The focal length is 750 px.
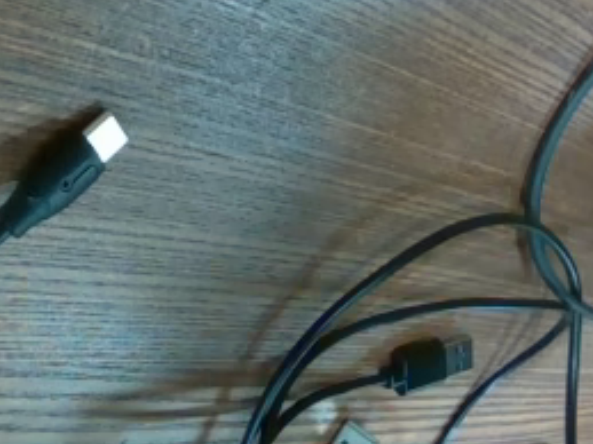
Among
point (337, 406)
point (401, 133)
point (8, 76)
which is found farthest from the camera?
point (337, 406)

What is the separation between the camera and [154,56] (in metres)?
0.14

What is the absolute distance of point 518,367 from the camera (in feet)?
1.00

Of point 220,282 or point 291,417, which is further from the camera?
point 291,417

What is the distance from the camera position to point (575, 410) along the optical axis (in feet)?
1.19

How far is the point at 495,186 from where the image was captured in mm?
226

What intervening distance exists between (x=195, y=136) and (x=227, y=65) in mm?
16

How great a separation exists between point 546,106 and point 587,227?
2.83 inches

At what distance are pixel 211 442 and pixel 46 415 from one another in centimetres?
5.9

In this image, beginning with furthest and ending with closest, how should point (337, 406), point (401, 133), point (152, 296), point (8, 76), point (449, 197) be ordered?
point (337, 406) → point (449, 197) → point (401, 133) → point (152, 296) → point (8, 76)

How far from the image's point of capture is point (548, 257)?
0.27 m

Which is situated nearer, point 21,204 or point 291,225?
point 21,204

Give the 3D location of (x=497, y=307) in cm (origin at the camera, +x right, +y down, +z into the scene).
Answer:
(6.7, 2.9, 26.6)

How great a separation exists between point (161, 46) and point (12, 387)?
8.2 centimetres

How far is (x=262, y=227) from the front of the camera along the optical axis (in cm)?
17.7

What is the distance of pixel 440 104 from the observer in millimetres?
191

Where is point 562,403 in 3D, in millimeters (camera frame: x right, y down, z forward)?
(118, 83, 358)

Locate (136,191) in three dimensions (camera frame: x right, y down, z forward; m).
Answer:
(-0.033, -0.006, 0.149)

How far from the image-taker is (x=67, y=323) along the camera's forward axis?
0.16 meters

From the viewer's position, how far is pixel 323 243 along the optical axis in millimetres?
193

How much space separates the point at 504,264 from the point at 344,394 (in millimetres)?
67

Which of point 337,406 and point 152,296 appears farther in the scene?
point 337,406

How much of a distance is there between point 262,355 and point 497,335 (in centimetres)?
11.1
